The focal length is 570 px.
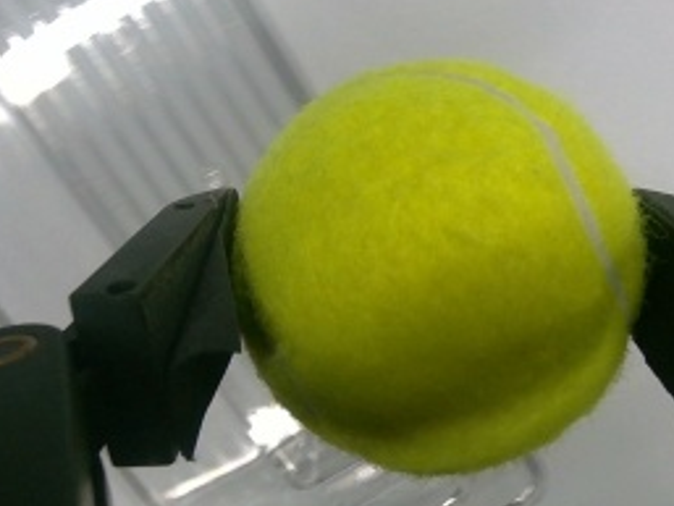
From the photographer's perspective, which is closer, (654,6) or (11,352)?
(11,352)

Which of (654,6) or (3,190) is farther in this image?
(3,190)

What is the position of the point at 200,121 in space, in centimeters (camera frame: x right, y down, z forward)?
(-4.8, -4.7, 21.4)

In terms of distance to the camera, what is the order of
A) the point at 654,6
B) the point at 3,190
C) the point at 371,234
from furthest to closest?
1. the point at 3,190
2. the point at 654,6
3. the point at 371,234

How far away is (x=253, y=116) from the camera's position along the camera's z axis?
0.695 ft

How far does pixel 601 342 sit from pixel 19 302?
21.8cm

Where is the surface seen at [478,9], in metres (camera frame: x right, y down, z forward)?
(0.051, -0.087, 0.200)

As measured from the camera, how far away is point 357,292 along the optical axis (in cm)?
7.9

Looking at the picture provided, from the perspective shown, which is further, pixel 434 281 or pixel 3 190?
pixel 3 190

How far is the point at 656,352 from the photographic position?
0.299ft

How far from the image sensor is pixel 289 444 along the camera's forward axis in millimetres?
236

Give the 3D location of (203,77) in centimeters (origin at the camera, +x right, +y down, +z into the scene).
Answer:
(-4.7, -6.2, 21.0)

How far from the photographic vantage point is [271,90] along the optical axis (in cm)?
21.0

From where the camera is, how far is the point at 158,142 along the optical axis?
216mm

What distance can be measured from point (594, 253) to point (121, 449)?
0.072 meters

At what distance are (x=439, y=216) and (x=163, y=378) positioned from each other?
43mm

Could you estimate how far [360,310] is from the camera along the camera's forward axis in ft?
0.261

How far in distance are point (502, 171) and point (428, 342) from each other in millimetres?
26

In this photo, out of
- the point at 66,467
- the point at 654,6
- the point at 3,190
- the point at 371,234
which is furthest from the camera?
the point at 3,190

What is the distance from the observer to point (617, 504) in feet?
0.762

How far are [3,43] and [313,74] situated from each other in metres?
0.107

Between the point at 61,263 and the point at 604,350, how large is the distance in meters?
0.203

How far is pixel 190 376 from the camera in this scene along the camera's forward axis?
0.283 feet
